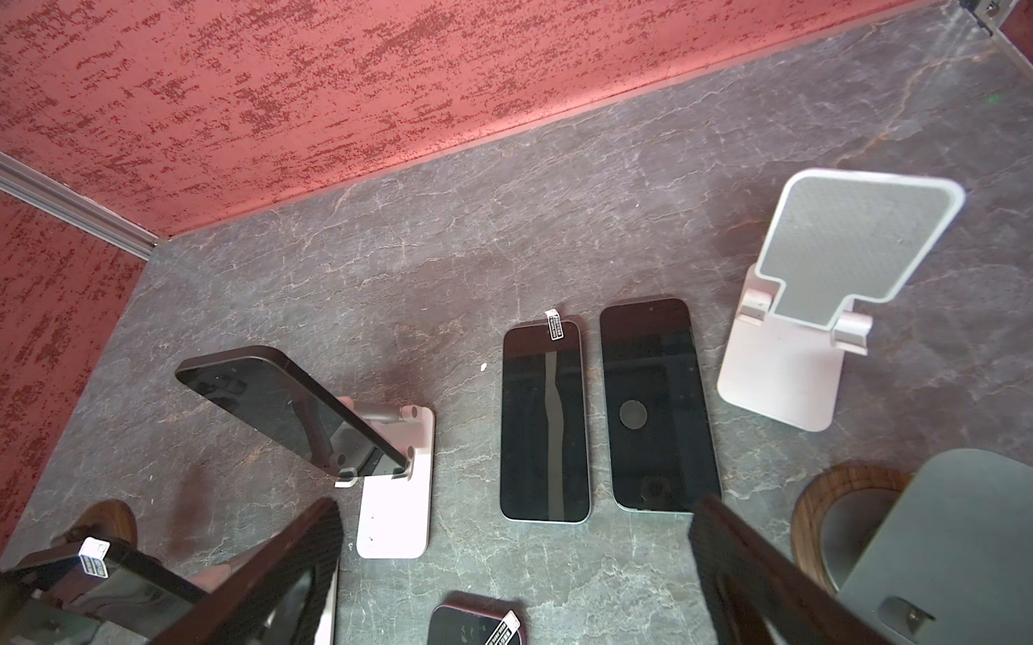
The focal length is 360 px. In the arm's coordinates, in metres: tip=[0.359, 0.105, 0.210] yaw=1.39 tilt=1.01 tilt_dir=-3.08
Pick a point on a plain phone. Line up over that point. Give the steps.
Plain phone: at (660, 408)
Spot straight below the gripper: (607, 519)
Error right in the image ~ 0.048 m
Error up in the image ~ 0.067 m
Image right, in the arm's axes = (cos(yaw), sin(yaw)) = (cos(1.39), sin(1.39)) = (0.180, 0.984)
Image up, in the arm's axes = (-sin(yaw), cos(yaw)) = (-0.984, 0.180)
Move = error right * image right + error up * image up = 0.048 * (0.180, 0.984) + 0.067 * (-0.984, 0.180) = (-0.057, 0.059) m
Target = tip + move = (0.359, 0.105) + (-0.057, 0.059) = (0.302, 0.164) m
Distance to move = sqrt((-0.057)**2 + 0.059**2) = 0.082 m
Already lined up (within 0.02 m)? 0.082 >= 0.02, so no
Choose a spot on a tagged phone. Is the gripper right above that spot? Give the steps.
Tagged phone: at (545, 424)
Spot straight below the gripper: (607, 519)
Error right in the image ~ -0.039 m
Error up in the image ~ 0.063 m
Image right, in the arm's axes = (cos(yaw), sin(yaw)) = (cos(1.39), sin(1.39)) = (0.180, 0.984)
Image up, in the arm's axes = (-sin(yaw), cos(yaw)) = (-0.984, 0.180)
Move = error right * image right + error up * image up = -0.039 * (0.180, 0.984) + 0.063 * (-0.984, 0.180) = (-0.069, -0.027) m
Target = tip + move = (0.359, 0.105) + (-0.069, -0.027) = (0.290, 0.078) m
Distance to move = sqrt((-0.069)**2 + (-0.027)**2) = 0.074 m
Lined up (within 0.02 m)? 0.074 >= 0.02, so no
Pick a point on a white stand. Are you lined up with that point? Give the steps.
White stand: at (855, 252)
Spot straight below the gripper: (607, 519)
Error right in the image ~ 0.156 m
Error up in the image ~ 0.115 m
Image right, in the arm's axes = (cos(yaw), sin(yaw)) = (cos(1.39), sin(1.39)) = (0.180, 0.984)
Image up, in the arm's axes = (-sin(yaw), cos(yaw)) = (-0.984, 0.180)
Move = error right * image right + error up * image up = 0.156 * (0.180, 0.984) + 0.115 * (-0.984, 0.180) = (-0.085, 0.174) m
Target = tip + move = (0.359, 0.105) + (-0.085, 0.174) = (0.274, 0.279) m
Distance to move = sqrt((-0.085)**2 + 0.174**2) = 0.194 m
Lined up (within 0.02 m)? 0.194 >= 0.02, so no
